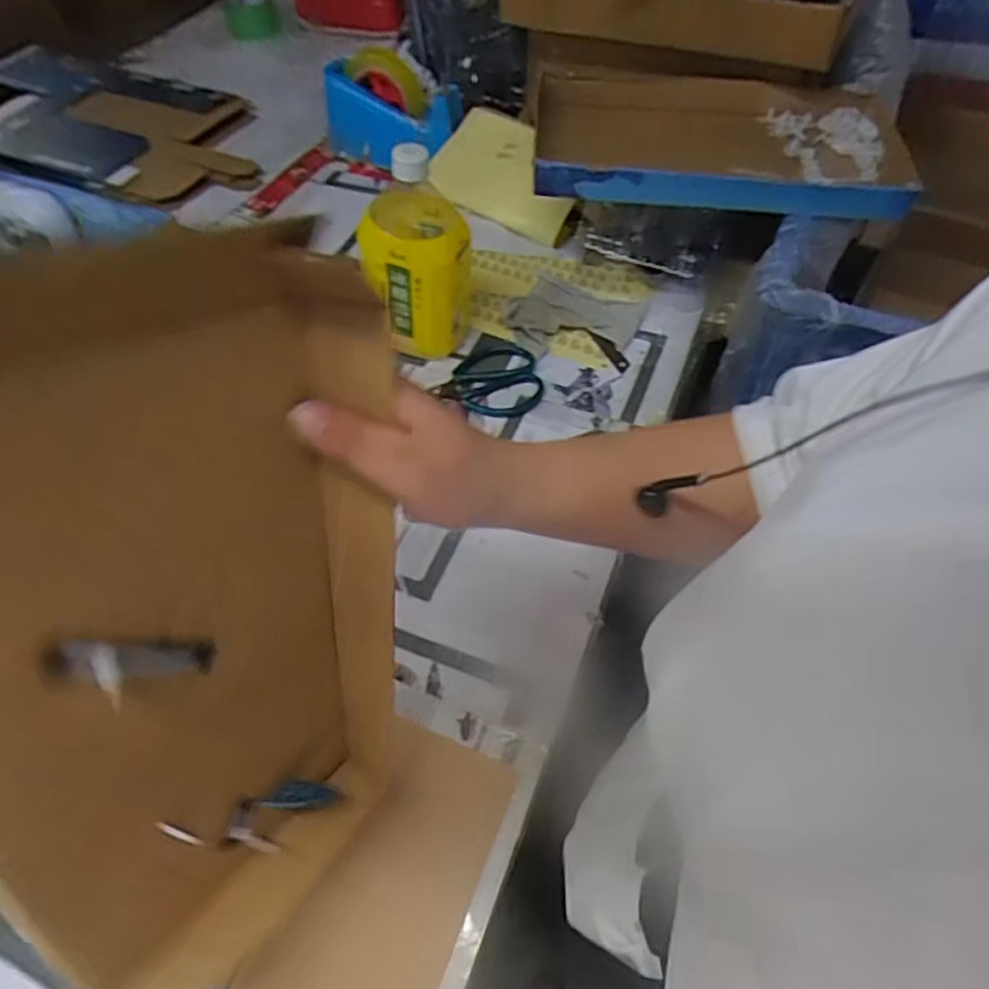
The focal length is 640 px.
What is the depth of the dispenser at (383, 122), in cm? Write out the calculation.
Edge pixels: (326, 114), (462, 114)
Actual span ~ 17.9 cm
Span in the image = 462 - 326 = 136 px
Distance from the camera = focal length * actual span / span in the image = 640 * 17.9 / 136 = 84.2 cm
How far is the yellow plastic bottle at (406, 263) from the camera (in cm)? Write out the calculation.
Edge pixels: (391, 163), (465, 334)
Actual span ~ 17.8 cm
Span in the image = sqrt((465 - 391)**2 + (334 - 163)**2) = 186 px
Distance from the camera = focal length * actual span / span in the image = 640 * 17.8 / 186 = 61.2 cm
